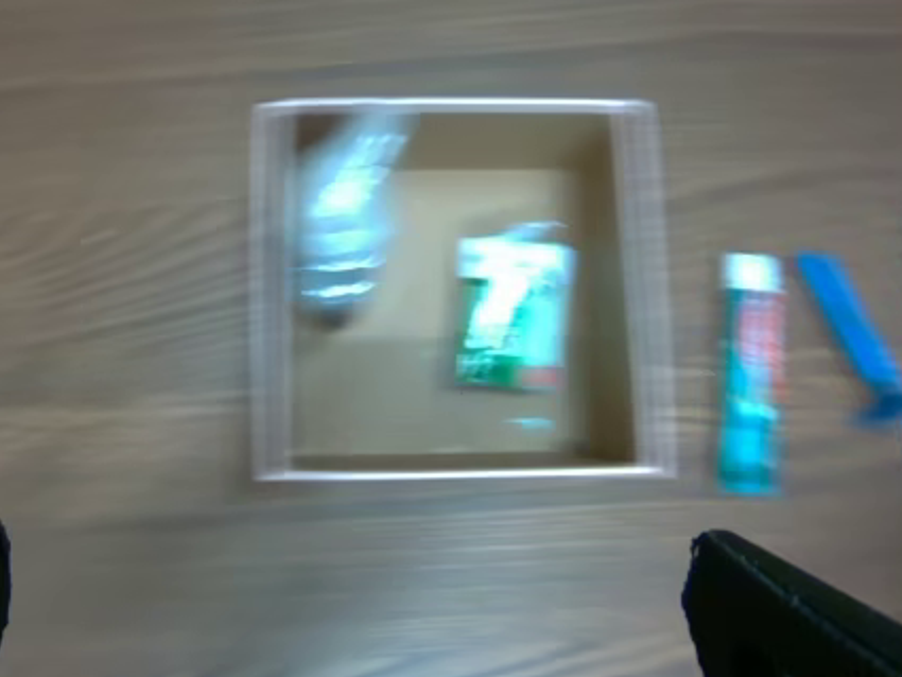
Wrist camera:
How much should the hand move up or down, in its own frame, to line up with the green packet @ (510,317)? Shift 10.9 cm down.
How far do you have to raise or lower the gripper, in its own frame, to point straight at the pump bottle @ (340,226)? The gripper should go 2.8 cm down.
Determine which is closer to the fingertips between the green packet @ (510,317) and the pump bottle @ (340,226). The pump bottle, it's closer.
